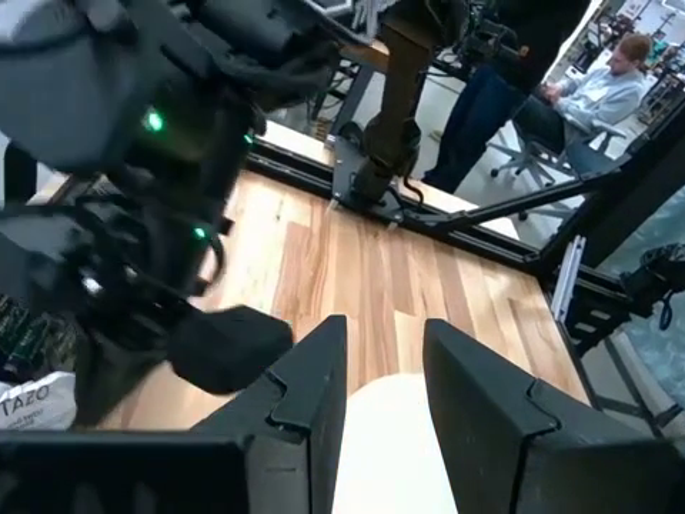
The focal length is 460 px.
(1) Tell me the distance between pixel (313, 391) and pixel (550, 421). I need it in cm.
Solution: 3.3 cm.
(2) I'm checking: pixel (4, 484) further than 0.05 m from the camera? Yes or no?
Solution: No.
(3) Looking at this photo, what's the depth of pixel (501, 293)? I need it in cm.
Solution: 76.8 cm.
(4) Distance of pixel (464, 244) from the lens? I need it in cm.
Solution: 81.2 cm.
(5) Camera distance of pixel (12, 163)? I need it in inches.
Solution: 20.8 in.
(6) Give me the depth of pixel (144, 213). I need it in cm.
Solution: 23.7 cm.
